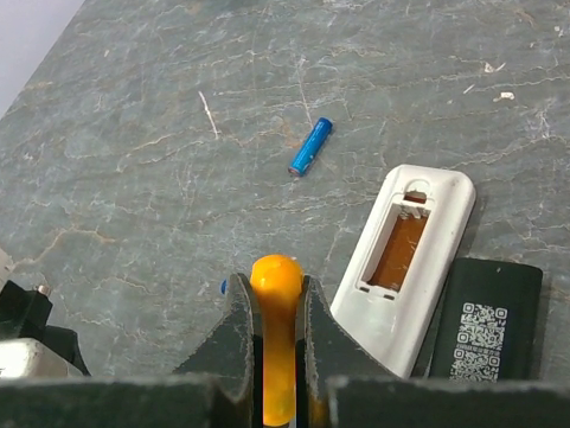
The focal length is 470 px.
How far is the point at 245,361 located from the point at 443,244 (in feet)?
0.525

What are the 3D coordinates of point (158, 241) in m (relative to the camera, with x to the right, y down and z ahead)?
(-0.095, 0.021, 0.349)

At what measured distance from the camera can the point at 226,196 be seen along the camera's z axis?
1.103ft

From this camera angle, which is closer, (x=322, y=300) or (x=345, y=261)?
(x=322, y=300)

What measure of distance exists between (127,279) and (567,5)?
341mm

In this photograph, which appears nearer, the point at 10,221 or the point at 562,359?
the point at 562,359

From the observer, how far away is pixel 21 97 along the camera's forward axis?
60.5 cm

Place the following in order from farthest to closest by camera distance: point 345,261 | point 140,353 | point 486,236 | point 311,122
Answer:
1. point 311,122
2. point 140,353
3. point 345,261
4. point 486,236

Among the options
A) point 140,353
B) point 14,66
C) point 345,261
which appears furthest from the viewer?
point 14,66

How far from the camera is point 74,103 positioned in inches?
20.61

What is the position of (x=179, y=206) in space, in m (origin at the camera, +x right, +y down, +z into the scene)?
(-0.080, -0.005, 0.355)

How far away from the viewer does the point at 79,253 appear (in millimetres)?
389

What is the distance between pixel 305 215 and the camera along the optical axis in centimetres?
29.4

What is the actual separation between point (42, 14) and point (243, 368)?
75.9 cm

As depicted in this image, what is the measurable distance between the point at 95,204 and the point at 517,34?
34.9 cm

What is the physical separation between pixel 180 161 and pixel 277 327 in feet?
0.905

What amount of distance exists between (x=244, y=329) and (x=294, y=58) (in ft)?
1.006

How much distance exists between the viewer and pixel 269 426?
0.525ft

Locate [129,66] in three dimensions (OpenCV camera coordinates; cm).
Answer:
(-16.6, -15.6, 50.0)

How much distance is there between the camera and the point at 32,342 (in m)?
0.119

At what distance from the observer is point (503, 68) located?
27.6 centimetres

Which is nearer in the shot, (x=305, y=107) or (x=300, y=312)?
(x=300, y=312)

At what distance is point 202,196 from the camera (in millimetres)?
349
